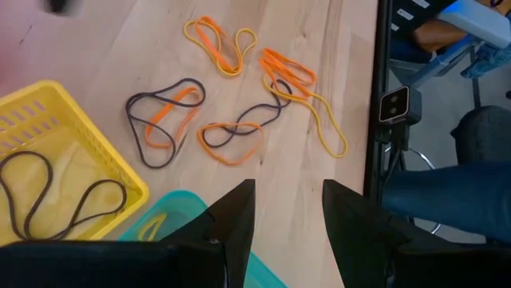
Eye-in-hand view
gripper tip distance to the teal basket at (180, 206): 0.14 metres
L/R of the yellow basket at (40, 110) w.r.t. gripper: left
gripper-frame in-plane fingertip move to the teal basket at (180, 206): 0.08 metres to the left, then 0.07 metres down
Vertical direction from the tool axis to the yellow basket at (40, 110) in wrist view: up
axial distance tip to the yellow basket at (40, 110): 0.09 metres
